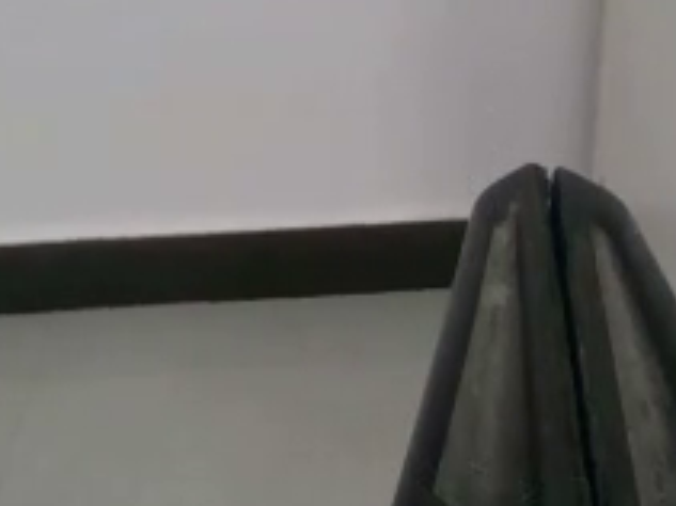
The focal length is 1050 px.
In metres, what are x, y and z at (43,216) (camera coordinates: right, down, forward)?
(-0.203, -0.026, 0.761)

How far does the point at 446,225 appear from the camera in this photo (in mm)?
766

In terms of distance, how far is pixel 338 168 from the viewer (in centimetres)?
74.2

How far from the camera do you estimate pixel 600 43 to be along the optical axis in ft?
2.230

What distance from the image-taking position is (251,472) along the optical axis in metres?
0.677

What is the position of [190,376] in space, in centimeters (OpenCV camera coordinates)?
(-9.9, 8.5, 74.1)

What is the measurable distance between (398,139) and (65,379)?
28.2cm

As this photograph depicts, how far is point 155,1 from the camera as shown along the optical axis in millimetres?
658

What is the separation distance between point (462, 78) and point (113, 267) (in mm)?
287

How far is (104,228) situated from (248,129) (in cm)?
13.3

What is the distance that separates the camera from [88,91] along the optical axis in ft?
2.292

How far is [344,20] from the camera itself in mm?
667

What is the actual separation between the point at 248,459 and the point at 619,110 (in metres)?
0.323

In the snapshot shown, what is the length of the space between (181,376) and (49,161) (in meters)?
0.170

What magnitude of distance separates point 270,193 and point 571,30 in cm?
23.9

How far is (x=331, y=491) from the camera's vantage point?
660mm

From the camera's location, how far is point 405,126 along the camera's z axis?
2.365 feet

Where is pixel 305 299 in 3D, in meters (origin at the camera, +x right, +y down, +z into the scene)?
(-0.021, 0.035, 0.798)
